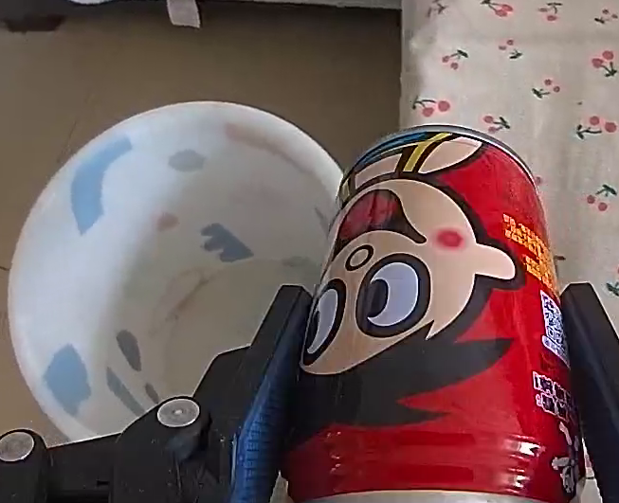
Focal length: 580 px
The spot at pixel 573,57 is at a depth of 248 millimetres.
Looking through the camera, the spot at pixel 428,321 is about 89 millimetres away.
In camera coordinates, the spot at pixel 586,244 has a depth of 211 millimetres.
From the viewpoint of this photo, the spot at pixel 616,486 is 69 millimetres away.
